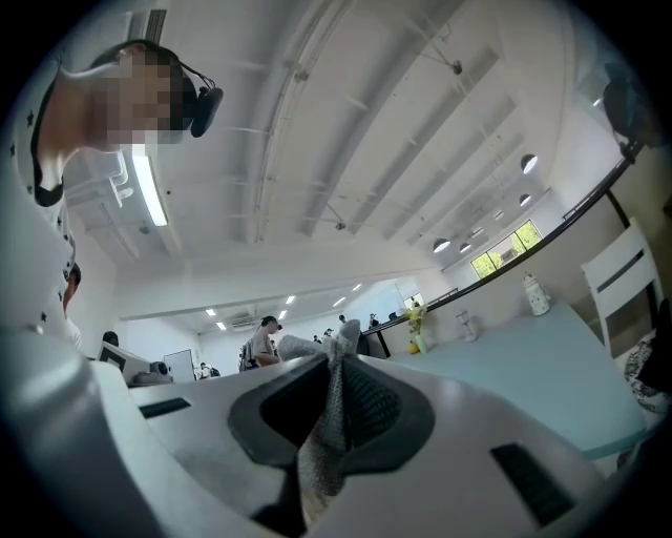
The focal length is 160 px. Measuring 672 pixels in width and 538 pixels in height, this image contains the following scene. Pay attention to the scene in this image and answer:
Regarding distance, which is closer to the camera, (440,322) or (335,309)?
(440,322)

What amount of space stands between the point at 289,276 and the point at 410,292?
423.2 cm

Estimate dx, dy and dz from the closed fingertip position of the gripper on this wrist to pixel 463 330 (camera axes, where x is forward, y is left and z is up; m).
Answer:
(0.660, -0.769, -0.287)

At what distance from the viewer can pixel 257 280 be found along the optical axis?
8.847 feet

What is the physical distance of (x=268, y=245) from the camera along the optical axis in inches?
122.66

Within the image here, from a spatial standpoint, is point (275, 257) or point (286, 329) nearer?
point (275, 257)

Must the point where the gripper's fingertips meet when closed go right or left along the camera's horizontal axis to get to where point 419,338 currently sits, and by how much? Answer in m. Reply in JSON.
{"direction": "right", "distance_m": 0.536}

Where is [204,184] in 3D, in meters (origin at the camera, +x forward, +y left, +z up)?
(1.703, 1.895, 1.282)

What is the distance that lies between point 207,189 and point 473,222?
7.479 m

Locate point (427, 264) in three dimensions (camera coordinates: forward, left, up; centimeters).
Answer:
(559.6, -353.2, 35.8)

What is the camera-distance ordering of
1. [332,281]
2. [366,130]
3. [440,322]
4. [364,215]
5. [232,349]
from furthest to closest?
[232,349]
[364,215]
[332,281]
[366,130]
[440,322]

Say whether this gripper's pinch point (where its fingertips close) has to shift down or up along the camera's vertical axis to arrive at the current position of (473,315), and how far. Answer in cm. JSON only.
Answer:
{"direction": "down", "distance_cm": 18.8}

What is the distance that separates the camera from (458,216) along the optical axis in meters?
4.833

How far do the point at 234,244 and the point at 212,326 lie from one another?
4115mm

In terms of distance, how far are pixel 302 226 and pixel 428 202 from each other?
3.599 meters

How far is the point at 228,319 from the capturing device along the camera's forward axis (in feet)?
16.203

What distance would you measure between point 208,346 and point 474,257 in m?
10.300

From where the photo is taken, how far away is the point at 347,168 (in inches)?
94.15

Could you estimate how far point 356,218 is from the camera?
410.0 cm

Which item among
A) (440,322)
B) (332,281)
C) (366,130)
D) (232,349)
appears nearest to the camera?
(440,322)

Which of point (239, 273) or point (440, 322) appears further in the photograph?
point (239, 273)

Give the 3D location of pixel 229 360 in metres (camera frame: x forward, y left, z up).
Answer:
(4.578, 3.790, -3.105)

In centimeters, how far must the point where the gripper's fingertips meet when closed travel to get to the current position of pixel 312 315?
631.8

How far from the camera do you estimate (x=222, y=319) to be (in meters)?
4.770

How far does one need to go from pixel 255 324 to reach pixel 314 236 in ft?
13.314

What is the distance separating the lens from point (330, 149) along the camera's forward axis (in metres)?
2.193

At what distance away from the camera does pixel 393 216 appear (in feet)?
14.698
